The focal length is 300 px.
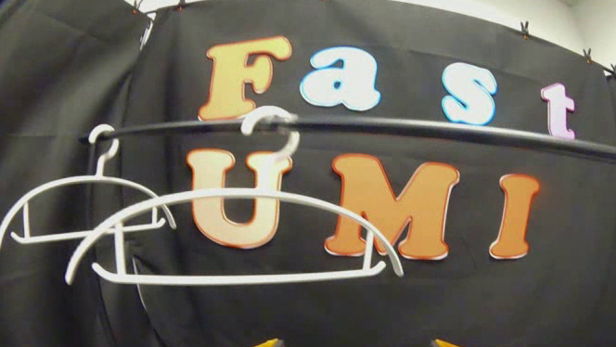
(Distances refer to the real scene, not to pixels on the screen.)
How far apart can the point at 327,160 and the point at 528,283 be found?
0.74 metres

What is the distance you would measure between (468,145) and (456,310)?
55.5cm

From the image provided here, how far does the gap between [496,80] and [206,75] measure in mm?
883

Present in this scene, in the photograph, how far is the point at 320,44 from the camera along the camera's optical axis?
2.704ft

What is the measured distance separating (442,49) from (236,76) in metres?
0.62

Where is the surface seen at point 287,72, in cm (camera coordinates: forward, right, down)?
(82.8, -7.1, -33.5)

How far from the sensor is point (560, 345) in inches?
22.69

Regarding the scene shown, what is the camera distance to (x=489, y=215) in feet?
2.31

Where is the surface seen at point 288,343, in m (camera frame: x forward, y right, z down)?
(0.804, -0.089, 0.608)

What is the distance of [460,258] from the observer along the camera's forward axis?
715 mm

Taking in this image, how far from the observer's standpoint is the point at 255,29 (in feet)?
2.81

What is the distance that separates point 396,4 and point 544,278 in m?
1.12

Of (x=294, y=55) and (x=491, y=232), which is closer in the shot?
(x=491, y=232)

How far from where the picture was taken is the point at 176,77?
87.8 centimetres

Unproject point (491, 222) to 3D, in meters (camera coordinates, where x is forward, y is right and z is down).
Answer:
(0.700, 0.506, 0.145)

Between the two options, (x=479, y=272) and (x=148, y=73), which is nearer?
(x=479, y=272)

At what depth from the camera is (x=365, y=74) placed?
79.5 centimetres

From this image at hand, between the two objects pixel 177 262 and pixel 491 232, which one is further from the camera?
pixel 177 262

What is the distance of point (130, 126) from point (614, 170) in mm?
1613

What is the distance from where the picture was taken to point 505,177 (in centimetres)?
69.3

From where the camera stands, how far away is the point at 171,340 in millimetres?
833
